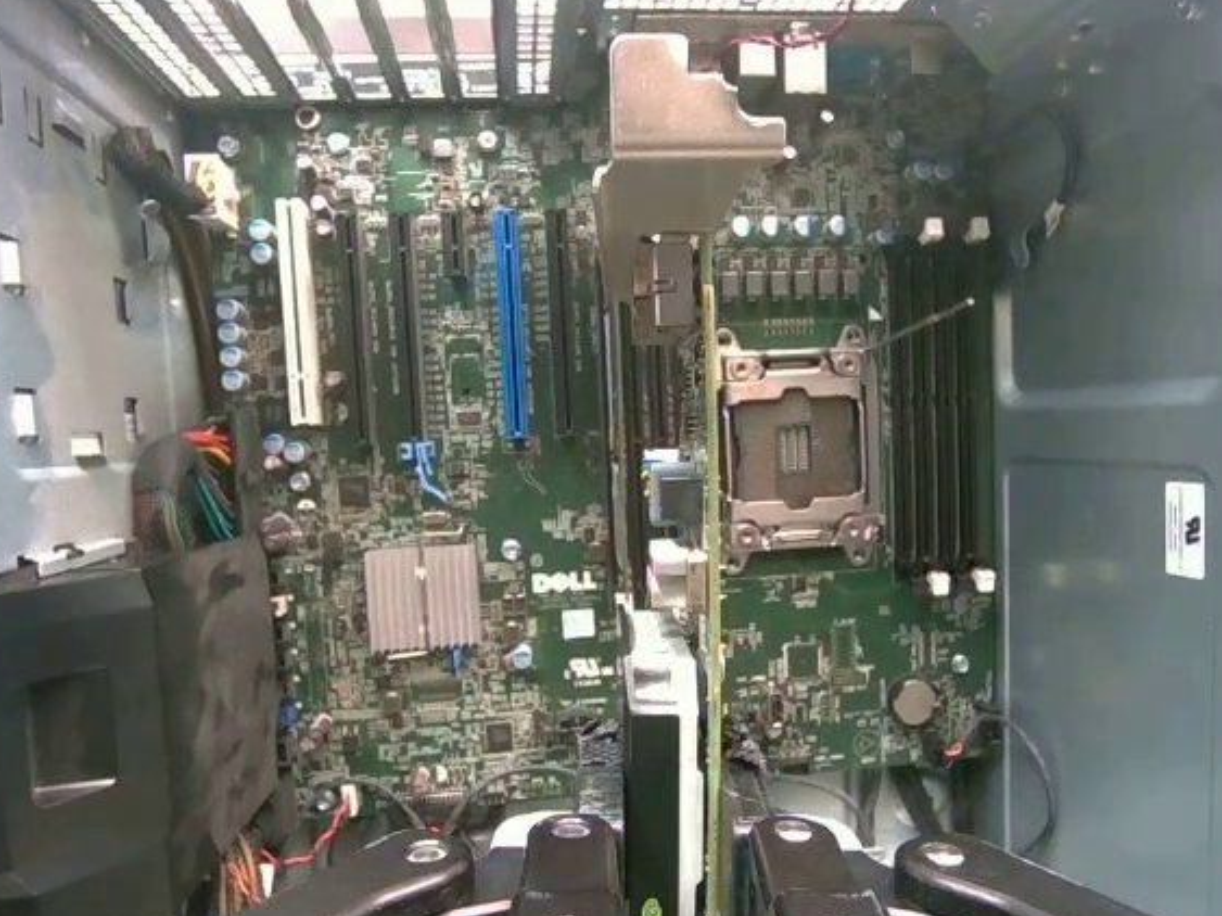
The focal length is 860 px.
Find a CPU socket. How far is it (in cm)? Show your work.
Position in the image: (804, 482)
Opposite edges: (796, 350), (804, 547)
Apparent span = √((804 - 796)² + (547 - 350)²) = 197 px
True span ≈ 8.3 cm
Depth = focal length × true span / apparent span = 860 × 8.3 / 197 = 36.2 cm
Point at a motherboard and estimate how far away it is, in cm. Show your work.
Position in the image: (426, 352)
Opposite edges: (262, 454), (989, 398)
Apparent span = √((989 - 262)² + (454 - 398)²) = 729 px
True span ≈ 30.5 cm
Depth = focal length × true span / apparent span = 860 × 30.5 / 729 = 36.0 cm
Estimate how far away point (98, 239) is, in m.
0.262
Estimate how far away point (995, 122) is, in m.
0.354
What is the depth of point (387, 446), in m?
0.345
